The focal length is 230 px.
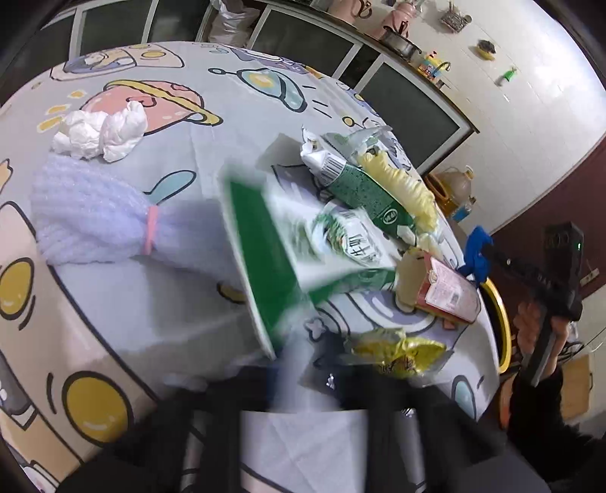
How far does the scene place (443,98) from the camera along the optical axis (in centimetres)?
82.1

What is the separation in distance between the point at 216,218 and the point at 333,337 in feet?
0.382

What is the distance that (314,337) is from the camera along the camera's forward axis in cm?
14.6

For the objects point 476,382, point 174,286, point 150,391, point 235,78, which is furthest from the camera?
point 235,78

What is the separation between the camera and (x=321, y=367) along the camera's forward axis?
138mm

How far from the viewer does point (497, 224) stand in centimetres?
167.0

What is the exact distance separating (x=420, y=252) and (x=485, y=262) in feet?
0.388

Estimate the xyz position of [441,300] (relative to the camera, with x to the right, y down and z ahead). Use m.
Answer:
(0.133, 0.041, 0.194)

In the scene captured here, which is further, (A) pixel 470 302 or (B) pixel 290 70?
(B) pixel 290 70

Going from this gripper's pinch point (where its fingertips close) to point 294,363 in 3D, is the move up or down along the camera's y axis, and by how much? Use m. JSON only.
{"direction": "down", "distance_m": 0.030}

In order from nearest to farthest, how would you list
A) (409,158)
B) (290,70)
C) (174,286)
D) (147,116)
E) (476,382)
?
(174,286)
(147,116)
(476,382)
(290,70)
(409,158)

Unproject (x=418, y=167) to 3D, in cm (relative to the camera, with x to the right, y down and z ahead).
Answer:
(68.7, -53.8, 119.1)

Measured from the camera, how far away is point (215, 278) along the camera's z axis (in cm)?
13.4

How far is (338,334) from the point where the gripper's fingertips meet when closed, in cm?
4.1

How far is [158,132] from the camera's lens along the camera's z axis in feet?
0.535

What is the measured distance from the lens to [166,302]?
0.114m

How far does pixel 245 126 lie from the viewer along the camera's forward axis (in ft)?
0.726

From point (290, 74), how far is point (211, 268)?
456 mm

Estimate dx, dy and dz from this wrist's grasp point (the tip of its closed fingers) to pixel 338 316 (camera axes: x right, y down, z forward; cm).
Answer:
(2.6, 0.8, 3.4)

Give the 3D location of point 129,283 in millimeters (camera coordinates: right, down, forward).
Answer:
(-100, 15, 107)

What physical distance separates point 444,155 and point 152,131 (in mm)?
1382

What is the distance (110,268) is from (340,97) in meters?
0.515

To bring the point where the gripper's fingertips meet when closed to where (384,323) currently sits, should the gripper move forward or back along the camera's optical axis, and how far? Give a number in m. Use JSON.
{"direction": "forward", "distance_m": 0.054}

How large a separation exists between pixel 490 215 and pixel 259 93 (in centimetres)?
231.1

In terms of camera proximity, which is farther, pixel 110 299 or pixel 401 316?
pixel 401 316

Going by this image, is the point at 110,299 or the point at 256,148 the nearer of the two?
the point at 110,299

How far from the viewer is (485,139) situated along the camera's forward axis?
1229 millimetres
